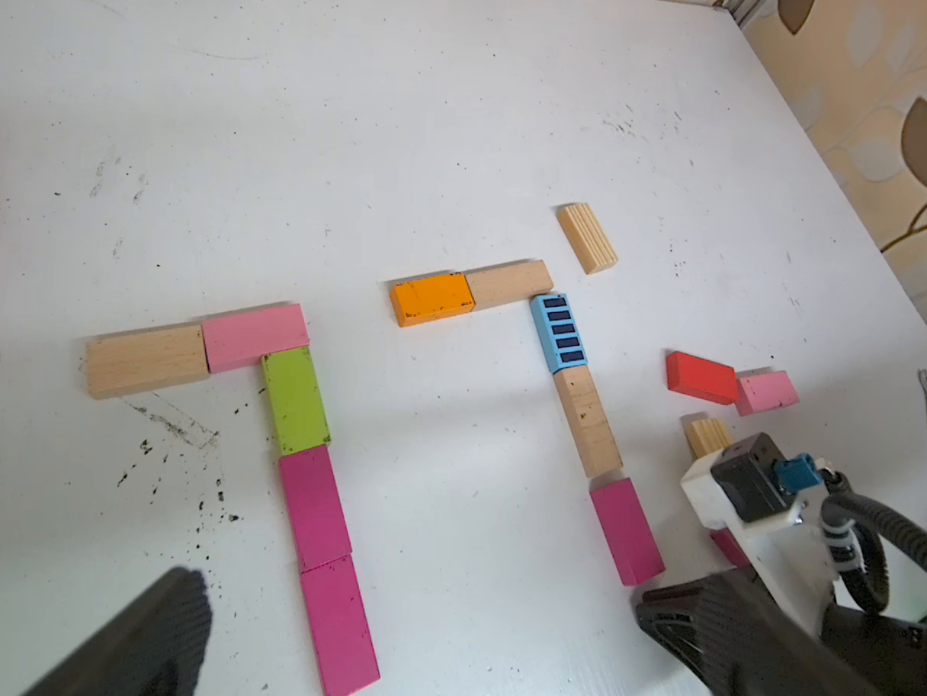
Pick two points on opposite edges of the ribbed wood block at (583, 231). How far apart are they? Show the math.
Real span ≈ 6.4 cm
Edge pixels: (569, 204), (604, 269)
Apparent span = √((604 − 569)² + (269 − 204)²) = 74 px
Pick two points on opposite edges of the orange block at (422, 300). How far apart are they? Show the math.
Real span ≈ 5.8 cm
Edge pixels: (394, 307), (469, 290)
Apparent span = √((469 − 394)² + (307 − 290)²) = 77 px
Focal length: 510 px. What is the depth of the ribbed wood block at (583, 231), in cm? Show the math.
Depth = focal length × real span / apparent span = 510 × 6.4 / 74 = 44.1 cm
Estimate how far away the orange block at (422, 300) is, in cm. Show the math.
Depth = focal length × real span / apparent span = 510 × 5.8 / 77 = 38.4 cm
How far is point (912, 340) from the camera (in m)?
0.568
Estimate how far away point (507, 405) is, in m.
0.371
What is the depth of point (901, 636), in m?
0.238
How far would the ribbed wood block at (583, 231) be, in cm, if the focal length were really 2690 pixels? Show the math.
Depth = focal length × real span / apparent span = 2690 × 6.4 / 74 = 232.6 cm
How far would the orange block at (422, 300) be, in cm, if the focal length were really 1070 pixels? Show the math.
Depth = focal length × real span / apparent span = 1070 × 5.8 / 77 = 80.6 cm
